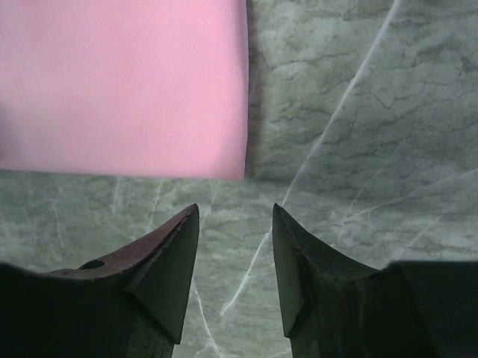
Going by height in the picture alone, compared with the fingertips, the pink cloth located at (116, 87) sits higher.
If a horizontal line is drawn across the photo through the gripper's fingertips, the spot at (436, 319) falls below it.
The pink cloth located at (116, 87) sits 93 mm from the gripper's fingertips.
